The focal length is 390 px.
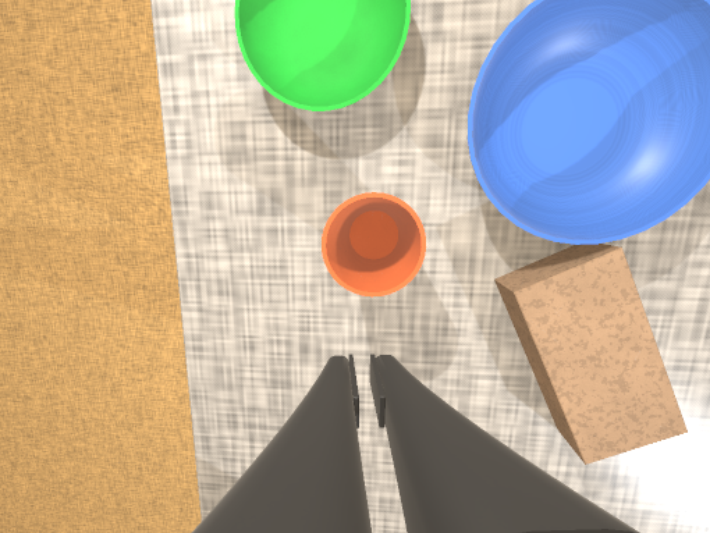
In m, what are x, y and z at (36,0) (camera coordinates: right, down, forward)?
(-0.991, -0.823, 1.203)

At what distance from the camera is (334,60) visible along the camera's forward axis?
1.005ft

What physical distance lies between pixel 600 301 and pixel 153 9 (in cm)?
40.2

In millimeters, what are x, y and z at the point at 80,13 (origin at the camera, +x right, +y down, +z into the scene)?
(-854, -780, 1203)

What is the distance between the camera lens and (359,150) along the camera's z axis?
320 millimetres

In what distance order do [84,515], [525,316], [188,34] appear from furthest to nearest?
1. [84,515]
2. [188,34]
3. [525,316]

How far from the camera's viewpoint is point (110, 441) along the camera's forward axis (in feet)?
4.769

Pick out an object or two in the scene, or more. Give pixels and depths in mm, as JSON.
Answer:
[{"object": "box", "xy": [592, 351], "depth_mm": 287}, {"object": "bowl", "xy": [606, 105], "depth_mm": 303}, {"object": "cup", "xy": [373, 244], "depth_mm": 327}]

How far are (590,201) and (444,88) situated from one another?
14.0 centimetres

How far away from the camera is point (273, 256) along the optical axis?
0.338 m

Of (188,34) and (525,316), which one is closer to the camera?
(525,316)

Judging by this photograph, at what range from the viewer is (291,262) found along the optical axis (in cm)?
33.8

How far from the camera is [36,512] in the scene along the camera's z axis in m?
1.534

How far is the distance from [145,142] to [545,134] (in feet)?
4.255

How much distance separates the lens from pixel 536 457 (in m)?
0.356

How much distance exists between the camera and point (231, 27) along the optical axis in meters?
0.310

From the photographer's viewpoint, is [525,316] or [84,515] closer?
[525,316]

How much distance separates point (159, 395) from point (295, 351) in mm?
1332
